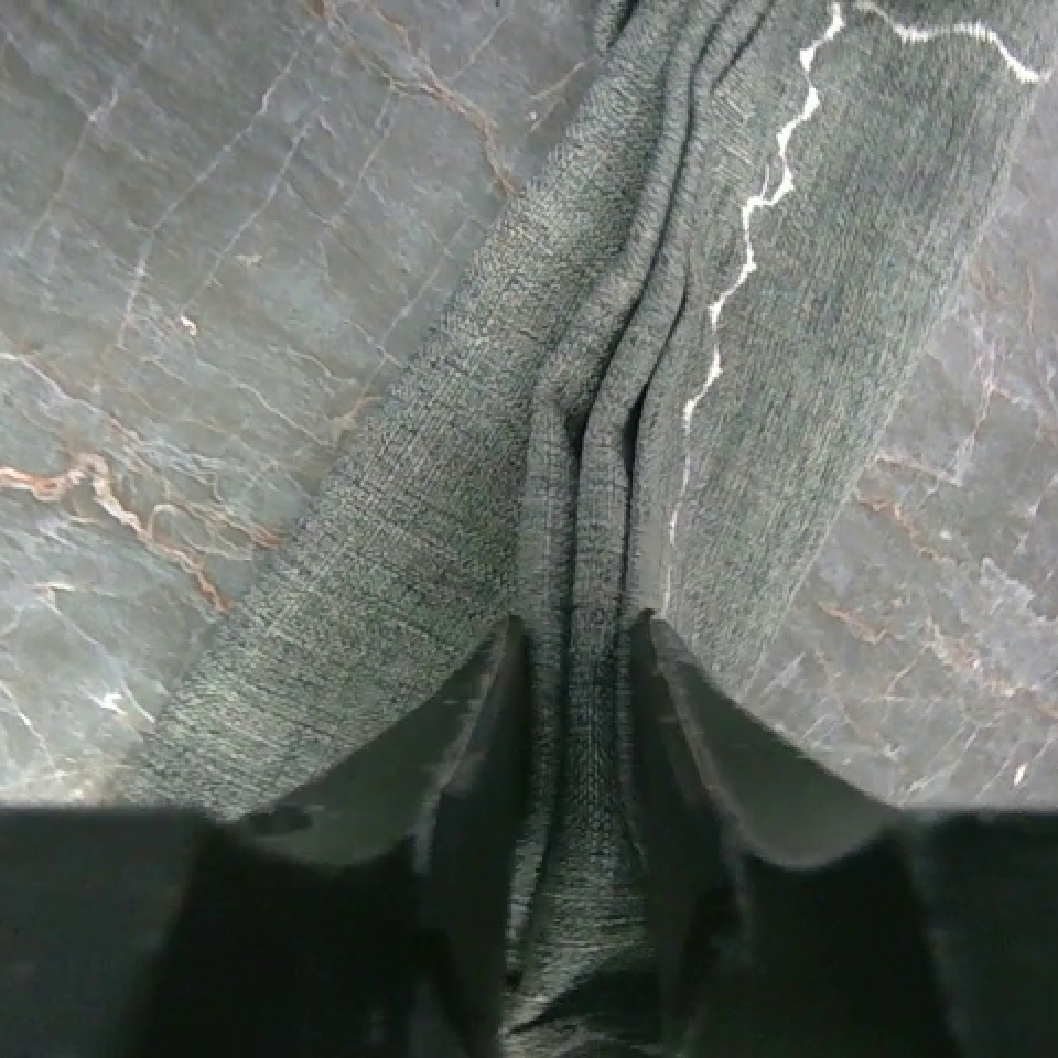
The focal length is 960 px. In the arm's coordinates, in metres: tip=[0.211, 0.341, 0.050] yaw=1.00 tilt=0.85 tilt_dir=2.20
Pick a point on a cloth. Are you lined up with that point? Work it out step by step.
Cloth: at (605, 461)
Spot straight below the gripper: (536, 615)
Gap right in the image ~ 0.012 m
Gap up in the image ~ 0.027 m
Image right, in the arm's axes = (cos(yaw), sin(yaw)) = (cos(1.00), sin(1.00)) = (0.540, 0.841)
Image up, in the arm's axes = (-sin(yaw), cos(yaw)) = (-0.841, 0.540)
Move = gap right * image right + gap up * image up = 0.012 * (0.540, 0.841) + 0.027 * (-0.841, 0.540) = (-0.016, 0.025) m
Target = tip + move = (0.211, 0.341) + (-0.016, 0.025) = (0.195, 0.366) m
Distance to move = sqrt((-0.016)**2 + 0.025**2) = 0.030 m
Lined up (within 0.02 m)? 0.030 >= 0.02, so no
